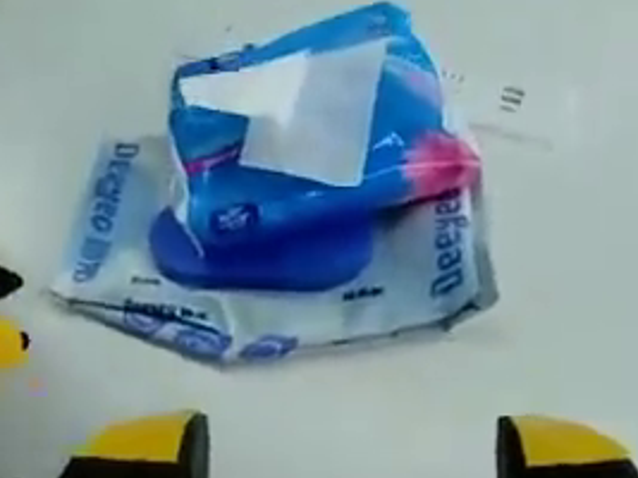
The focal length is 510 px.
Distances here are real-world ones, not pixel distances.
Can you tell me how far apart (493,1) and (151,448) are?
35.9cm

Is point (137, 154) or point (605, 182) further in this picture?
point (137, 154)

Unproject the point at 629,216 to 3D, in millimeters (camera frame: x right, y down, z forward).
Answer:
(154, -9, 217)

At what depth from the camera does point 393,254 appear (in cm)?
21.5

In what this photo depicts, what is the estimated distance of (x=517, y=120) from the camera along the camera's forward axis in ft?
0.85

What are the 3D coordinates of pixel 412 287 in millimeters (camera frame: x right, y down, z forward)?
(38, 21, 207)

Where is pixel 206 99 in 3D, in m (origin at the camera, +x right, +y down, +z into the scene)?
(-0.050, -0.061, 0.215)

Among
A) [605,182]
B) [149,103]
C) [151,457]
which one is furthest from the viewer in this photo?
[149,103]

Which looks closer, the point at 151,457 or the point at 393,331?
the point at 151,457

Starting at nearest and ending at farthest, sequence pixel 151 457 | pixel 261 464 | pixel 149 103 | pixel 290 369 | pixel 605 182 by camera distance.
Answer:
pixel 151 457
pixel 261 464
pixel 290 369
pixel 605 182
pixel 149 103

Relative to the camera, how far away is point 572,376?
182mm

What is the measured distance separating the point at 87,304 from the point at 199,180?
0.09 meters

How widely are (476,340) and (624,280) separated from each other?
77 millimetres

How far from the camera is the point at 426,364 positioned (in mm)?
196

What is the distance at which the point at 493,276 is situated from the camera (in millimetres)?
208

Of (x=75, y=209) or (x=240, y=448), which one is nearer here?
(x=240, y=448)

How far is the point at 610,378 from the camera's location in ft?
0.58

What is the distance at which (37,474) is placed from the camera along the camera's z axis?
0.19m

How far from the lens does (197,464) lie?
0.310 ft

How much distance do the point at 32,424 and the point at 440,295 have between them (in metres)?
0.20

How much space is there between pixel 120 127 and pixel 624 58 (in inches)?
13.33

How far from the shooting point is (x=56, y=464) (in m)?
0.19

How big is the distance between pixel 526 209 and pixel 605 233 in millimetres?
41
